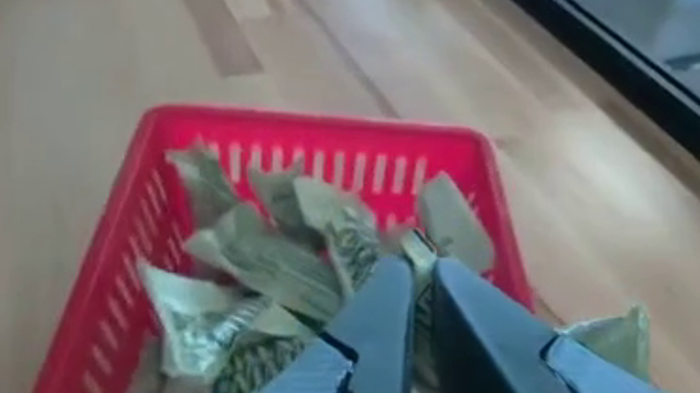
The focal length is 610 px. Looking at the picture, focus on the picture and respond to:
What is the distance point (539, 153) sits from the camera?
291 mm

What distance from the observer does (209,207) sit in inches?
7.71

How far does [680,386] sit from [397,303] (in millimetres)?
172

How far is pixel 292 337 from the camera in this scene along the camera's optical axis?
0.17 m

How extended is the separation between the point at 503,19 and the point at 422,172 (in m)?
0.21

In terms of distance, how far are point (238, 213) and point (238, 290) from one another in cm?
2.7

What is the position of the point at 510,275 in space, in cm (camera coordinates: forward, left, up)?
(16.3, -4.3, -2.1)

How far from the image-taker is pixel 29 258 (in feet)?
0.73

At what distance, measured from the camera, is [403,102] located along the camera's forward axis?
0.31m

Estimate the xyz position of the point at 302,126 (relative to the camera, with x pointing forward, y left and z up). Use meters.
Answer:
(0.200, 0.015, 0.023)

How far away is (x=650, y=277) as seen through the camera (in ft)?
0.79

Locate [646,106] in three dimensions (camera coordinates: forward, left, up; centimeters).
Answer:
(32.2, -16.0, 4.9)

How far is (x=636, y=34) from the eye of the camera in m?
2.14

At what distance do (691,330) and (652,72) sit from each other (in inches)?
6.18

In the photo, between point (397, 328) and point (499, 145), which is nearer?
point (397, 328)

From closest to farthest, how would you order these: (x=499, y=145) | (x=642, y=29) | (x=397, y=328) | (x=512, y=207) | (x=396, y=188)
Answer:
(x=397, y=328), (x=396, y=188), (x=512, y=207), (x=499, y=145), (x=642, y=29)

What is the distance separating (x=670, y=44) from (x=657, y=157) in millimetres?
2126

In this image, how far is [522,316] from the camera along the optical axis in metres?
0.08

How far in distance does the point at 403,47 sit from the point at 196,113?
0.18m

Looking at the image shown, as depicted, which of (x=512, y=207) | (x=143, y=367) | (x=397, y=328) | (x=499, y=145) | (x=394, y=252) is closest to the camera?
(x=397, y=328)

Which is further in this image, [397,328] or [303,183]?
[303,183]

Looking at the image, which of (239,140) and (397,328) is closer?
(397,328)

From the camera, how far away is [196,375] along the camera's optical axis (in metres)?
0.13
